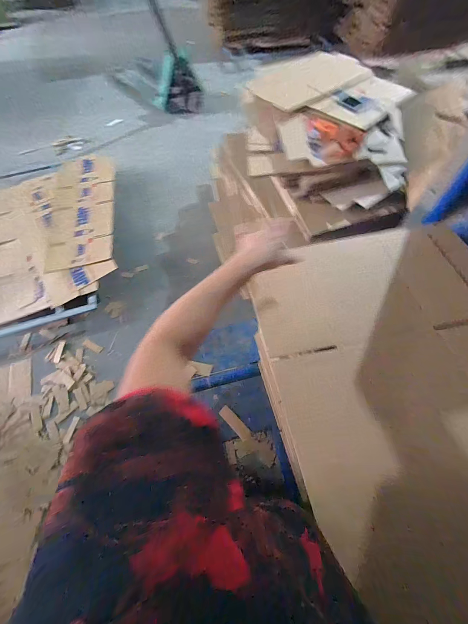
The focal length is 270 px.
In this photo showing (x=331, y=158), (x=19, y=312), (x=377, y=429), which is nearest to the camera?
(x=377, y=429)

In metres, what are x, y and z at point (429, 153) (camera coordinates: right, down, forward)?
(1.111, -0.903, 1.542)

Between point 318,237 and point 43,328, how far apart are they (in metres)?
1.673

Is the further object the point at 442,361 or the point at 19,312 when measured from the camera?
the point at 19,312

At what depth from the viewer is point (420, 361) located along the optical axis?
0.461 metres

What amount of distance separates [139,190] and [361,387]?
1944mm

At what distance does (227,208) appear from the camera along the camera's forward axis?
1720 mm

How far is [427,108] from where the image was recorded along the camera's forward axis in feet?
5.063

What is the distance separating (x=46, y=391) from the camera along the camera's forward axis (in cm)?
146.1

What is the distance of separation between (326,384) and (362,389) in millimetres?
61

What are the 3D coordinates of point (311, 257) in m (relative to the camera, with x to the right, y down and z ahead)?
(0.196, -0.137, 0.682)

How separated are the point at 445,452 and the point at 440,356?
0.155 meters

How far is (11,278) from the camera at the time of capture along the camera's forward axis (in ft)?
5.509

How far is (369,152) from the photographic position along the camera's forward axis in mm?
1256

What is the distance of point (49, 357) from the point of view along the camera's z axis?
1551 millimetres

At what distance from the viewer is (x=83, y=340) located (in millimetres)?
1605

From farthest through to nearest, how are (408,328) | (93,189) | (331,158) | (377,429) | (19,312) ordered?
(93,189), (19,312), (331,158), (408,328), (377,429)

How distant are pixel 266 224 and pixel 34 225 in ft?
5.312

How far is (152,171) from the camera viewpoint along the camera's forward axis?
2.024 meters

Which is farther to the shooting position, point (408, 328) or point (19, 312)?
point (19, 312)

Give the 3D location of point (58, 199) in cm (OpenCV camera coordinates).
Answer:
(-127.8, -81.5, 196.8)

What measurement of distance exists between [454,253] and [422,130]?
1.551 m

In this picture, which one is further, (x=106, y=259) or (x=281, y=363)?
(x=106, y=259)
